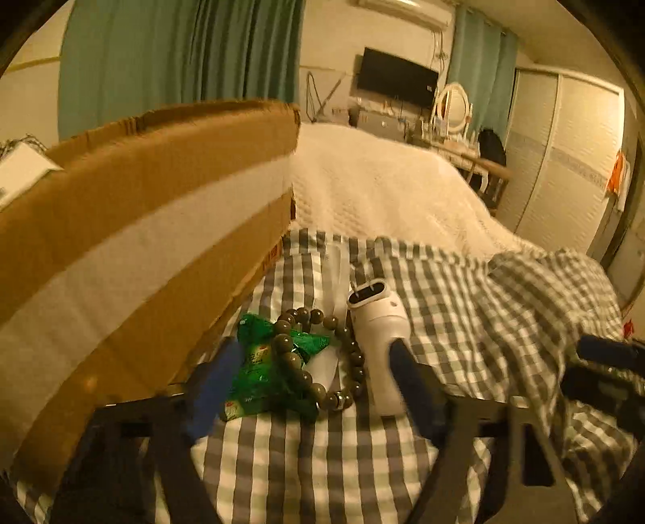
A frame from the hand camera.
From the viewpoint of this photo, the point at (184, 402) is 63 mm away.
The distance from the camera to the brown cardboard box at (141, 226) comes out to 76 mm.
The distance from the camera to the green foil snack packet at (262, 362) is 140 mm.
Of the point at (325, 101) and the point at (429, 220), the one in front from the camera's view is the point at (429, 220).
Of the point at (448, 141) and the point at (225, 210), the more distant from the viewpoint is the point at (448, 141).
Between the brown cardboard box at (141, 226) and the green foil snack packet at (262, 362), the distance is 102 mm.
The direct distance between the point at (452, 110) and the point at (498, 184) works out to 839 mm.
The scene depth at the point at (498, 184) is 1773 mm.
